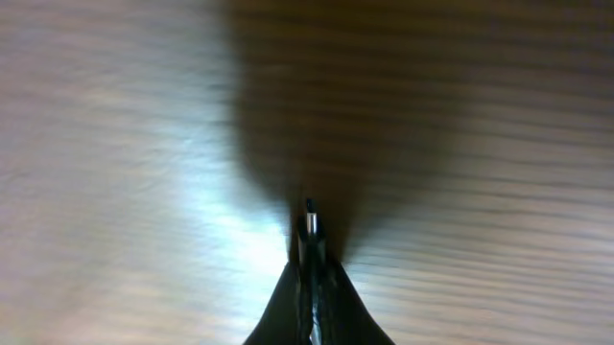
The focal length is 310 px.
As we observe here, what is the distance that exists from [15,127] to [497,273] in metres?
0.14

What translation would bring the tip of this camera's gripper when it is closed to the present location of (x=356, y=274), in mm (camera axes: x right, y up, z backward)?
(16, 3, 0)

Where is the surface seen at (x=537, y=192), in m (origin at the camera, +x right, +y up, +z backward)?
(0.057, -0.005, -0.075)

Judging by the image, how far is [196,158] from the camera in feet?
0.25

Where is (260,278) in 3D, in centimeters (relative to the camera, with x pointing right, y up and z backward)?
(-1.4, -3.4, -9.9)

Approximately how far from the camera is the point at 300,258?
87 mm

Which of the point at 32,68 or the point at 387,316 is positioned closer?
the point at 32,68

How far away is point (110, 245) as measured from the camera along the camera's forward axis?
0.10 metres

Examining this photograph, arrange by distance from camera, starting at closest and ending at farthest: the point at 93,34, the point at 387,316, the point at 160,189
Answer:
the point at 93,34 → the point at 160,189 → the point at 387,316

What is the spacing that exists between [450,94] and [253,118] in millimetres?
42

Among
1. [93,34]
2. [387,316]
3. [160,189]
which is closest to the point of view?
[93,34]

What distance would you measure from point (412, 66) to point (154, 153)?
0.06m

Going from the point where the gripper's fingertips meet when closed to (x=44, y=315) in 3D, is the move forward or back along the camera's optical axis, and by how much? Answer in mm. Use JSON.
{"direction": "forward", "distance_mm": 23}

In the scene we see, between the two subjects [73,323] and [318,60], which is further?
[73,323]

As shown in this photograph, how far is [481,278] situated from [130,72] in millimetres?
108

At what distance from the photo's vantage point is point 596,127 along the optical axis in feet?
0.22

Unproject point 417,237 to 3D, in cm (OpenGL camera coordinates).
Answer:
(3.1, -1.8, -8.5)

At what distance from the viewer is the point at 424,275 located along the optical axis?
0.09 meters

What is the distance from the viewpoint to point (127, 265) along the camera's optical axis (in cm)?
10.0

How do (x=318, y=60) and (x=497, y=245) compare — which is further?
(x=497, y=245)

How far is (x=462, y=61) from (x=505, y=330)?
0.317 ft

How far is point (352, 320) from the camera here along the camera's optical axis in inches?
2.50

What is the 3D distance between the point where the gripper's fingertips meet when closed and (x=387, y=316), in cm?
3.4

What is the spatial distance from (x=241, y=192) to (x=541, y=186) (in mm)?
74

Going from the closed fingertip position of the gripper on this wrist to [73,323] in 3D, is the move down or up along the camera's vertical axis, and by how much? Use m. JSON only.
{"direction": "down", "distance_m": 0.025}

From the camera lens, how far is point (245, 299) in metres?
0.10

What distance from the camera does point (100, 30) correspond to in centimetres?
6.1
